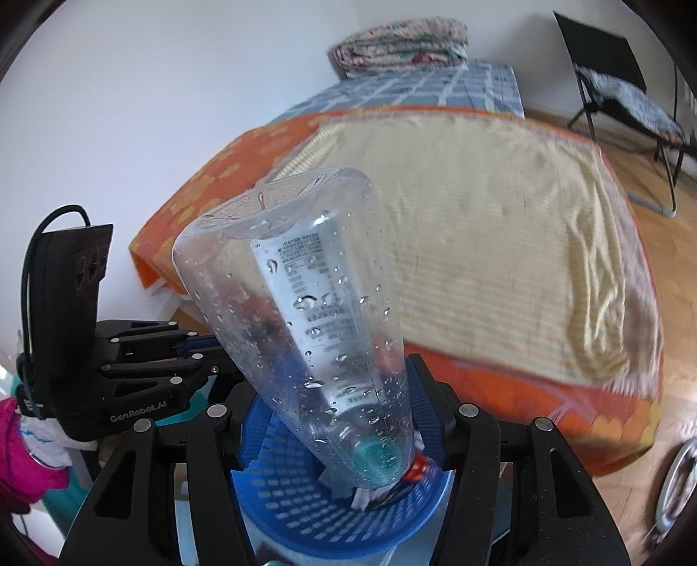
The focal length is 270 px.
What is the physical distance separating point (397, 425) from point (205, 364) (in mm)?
112

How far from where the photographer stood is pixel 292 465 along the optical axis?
1.140ft

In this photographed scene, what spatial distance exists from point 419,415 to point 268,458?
313 mm

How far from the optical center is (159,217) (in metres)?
0.657

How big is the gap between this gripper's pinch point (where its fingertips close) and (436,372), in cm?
11.0

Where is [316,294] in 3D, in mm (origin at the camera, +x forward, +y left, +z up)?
(66, 6, -1)

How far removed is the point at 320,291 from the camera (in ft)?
0.215

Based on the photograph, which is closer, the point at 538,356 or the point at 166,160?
the point at 538,356

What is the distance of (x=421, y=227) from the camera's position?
0.938 feet

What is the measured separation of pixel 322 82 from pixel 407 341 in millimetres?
1499

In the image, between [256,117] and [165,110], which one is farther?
[256,117]

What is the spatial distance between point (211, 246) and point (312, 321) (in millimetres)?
32

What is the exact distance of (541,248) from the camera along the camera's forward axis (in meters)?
0.226

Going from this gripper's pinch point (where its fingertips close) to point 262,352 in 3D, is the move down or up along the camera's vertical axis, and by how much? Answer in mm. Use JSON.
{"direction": "up", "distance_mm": 18}

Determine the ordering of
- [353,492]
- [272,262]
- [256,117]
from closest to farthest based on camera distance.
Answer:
1. [272,262]
2. [353,492]
3. [256,117]

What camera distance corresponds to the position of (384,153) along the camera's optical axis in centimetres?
40.4

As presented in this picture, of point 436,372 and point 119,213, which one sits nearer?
point 436,372

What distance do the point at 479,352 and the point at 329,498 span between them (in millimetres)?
351

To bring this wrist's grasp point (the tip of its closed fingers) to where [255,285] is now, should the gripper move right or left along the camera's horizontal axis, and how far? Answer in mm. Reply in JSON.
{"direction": "left", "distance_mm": 22}

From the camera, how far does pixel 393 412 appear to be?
10.2 centimetres

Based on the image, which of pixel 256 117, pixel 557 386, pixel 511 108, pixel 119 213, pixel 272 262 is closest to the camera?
pixel 272 262

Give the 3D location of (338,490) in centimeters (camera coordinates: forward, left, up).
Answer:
(35.4, 0.8, -33.3)

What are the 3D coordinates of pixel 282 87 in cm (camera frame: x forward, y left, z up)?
(96.1, 28.4, 94.0)

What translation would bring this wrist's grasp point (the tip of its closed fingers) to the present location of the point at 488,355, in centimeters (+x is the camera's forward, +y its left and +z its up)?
(6.4, -11.8, -1.8)

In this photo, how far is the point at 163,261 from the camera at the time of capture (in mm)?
465

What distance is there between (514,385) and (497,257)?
12.8 cm

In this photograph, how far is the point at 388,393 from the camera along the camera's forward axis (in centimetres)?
9.6
